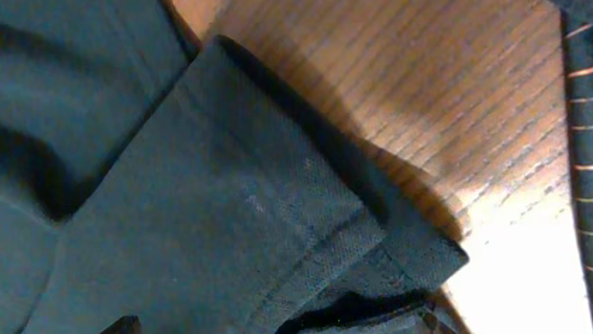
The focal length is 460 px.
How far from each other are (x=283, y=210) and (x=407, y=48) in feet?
0.17

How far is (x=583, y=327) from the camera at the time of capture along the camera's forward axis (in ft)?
0.40

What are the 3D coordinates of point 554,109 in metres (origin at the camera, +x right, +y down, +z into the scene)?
(0.061, -0.014, 0.112)

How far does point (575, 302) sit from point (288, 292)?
0.08 m

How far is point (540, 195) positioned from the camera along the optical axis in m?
0.12

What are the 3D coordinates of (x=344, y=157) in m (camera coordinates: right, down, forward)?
(0.013, -0.003, 0.126)

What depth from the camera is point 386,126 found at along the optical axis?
126 millimetres

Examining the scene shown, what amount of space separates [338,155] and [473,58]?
4.1 centimetres

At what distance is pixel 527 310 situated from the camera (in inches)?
4.98

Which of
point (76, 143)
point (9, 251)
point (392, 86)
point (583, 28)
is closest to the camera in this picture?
point (583, 28)

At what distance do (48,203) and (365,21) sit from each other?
0.13m

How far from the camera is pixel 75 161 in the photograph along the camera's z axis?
0.16 metres

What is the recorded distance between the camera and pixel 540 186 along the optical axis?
11.7 centimetres

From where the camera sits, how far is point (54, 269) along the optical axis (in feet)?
0.56

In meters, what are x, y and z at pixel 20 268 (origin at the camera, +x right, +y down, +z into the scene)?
(-0.118, 0.043, 0.187)

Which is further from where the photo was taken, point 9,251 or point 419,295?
point 9,251

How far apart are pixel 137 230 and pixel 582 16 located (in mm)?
133

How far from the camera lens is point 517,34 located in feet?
0.36

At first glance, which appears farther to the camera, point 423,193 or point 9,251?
point 9,251

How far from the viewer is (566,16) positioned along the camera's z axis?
104 mm

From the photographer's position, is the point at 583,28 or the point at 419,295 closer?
the point at 583,28

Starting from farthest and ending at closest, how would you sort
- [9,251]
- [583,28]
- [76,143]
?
[9,251]
[76,143]
[583,28]

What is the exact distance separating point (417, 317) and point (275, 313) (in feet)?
0.14
